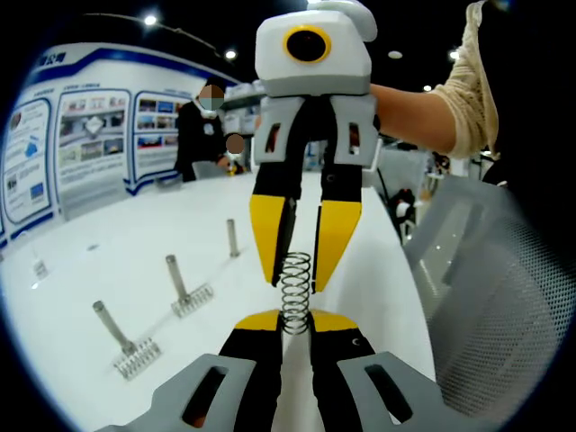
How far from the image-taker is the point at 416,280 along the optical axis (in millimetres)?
236

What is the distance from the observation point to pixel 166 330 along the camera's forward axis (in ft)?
0.44

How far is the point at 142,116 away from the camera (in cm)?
141.5

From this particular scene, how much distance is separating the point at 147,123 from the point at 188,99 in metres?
0.75

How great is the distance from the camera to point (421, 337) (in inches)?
5.02

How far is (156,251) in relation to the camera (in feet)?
0.90

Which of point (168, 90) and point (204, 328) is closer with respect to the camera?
point (204, 328)

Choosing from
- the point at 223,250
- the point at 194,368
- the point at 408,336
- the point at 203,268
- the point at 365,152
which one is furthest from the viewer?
the point at 223,250

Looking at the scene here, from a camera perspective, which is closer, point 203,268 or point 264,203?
point 264,203

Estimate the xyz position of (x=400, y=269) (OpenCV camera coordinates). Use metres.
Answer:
(0.160, 0.071, 0.240)

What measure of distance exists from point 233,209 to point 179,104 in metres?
2.39

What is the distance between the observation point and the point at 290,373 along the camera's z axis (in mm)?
111

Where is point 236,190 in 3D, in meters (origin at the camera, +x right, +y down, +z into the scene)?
(-0.242, -0.135, 0.806)

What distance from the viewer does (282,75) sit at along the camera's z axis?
3.83 inches

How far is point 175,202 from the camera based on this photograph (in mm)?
606

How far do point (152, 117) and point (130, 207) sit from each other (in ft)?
5.95

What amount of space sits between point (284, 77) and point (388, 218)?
1.498ft

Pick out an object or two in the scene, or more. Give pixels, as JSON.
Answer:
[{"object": "loose spring", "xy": [137, 358]}]
